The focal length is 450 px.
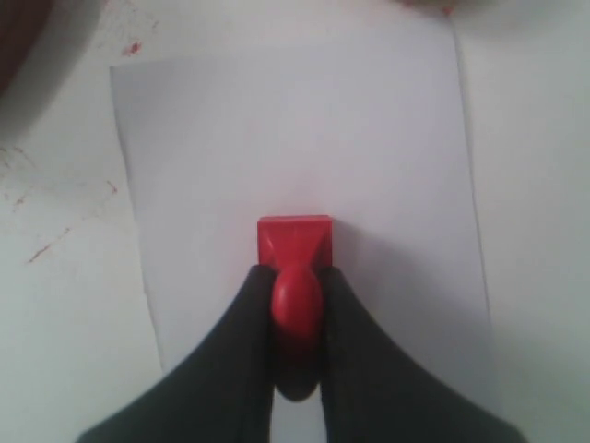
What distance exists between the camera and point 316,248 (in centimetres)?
11.7

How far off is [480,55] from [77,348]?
0.150 metres

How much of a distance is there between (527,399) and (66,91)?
0.166 m

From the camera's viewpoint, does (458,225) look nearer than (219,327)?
No

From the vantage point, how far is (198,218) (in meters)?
0.140

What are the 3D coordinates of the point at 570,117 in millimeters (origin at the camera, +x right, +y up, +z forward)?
(79, 24, 131)

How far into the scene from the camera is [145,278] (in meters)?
0.140

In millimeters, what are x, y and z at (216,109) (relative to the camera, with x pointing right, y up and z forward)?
(-23, 28, 138)

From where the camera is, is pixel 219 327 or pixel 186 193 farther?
pixel 186 193

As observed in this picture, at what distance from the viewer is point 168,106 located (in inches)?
5.43

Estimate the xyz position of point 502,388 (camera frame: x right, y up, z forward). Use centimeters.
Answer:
(6.2, -5.6, 13.7)

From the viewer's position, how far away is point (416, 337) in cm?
13.8

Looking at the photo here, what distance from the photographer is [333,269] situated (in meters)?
0.118

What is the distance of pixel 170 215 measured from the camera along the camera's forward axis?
14.0cm

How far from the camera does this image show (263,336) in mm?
90

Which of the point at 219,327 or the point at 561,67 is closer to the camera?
the point at 219,327

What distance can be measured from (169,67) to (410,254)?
0.301 feet

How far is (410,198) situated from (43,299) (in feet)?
0.385

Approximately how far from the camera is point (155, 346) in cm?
14.2

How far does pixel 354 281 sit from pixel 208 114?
67 millimetres

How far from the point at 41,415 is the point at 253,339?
102 mm
